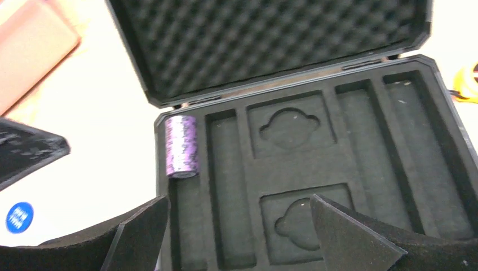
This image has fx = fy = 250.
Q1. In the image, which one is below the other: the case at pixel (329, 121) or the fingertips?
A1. The fingertips

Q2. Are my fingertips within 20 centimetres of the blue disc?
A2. No

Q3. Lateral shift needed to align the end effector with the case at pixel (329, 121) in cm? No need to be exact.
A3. 10 centimetres to the right

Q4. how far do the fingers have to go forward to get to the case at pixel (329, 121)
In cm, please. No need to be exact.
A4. Approx. 13 centimetres

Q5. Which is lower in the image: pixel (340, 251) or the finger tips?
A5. Pixel (340, 251)

